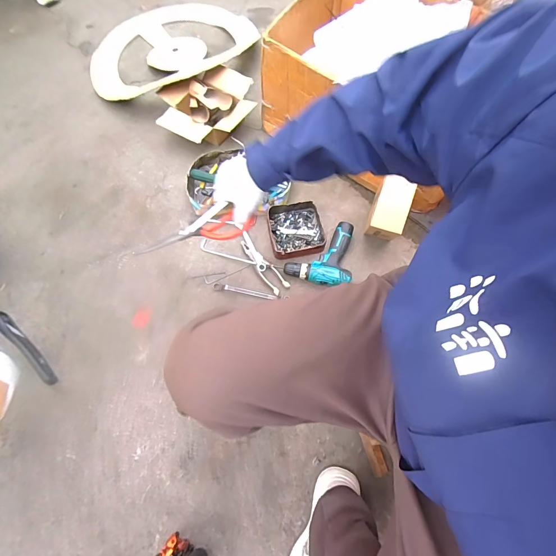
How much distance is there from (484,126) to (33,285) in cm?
111.6

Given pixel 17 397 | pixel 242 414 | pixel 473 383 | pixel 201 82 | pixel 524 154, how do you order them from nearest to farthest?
pixel 524 154, pixel 473 383, pixel 242 414, pixel 17 397, pixel 201 82

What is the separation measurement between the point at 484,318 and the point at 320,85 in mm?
825

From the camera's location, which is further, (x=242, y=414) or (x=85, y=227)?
(x=85, y=227)

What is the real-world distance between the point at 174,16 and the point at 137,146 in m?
0.662

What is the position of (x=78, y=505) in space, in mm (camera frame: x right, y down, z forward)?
(-455, 519, 730)

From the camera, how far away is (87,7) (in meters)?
1.425

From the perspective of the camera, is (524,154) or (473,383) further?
(473,383)

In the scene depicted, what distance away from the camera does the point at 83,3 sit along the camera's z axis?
4.709ft

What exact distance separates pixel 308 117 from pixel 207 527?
32.85 inches

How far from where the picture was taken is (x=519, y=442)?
184 millimetres

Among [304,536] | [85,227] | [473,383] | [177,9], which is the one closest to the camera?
[473,383]

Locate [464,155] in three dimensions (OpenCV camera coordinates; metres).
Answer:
(0.139, -0.091, 0.238)

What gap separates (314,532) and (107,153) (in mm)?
1232

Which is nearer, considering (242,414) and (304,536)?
(242,414)

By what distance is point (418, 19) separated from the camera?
0.800 m

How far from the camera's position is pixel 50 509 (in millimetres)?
727

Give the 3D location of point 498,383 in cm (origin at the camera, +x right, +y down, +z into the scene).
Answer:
(13.3, 6.4, 19.3)

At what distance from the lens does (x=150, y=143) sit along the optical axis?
1.115 metres

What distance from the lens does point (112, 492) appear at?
73.0cm

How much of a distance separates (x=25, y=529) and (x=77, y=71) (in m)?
1.488

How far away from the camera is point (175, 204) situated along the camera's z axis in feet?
3.321

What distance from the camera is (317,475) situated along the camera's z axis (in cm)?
74.6
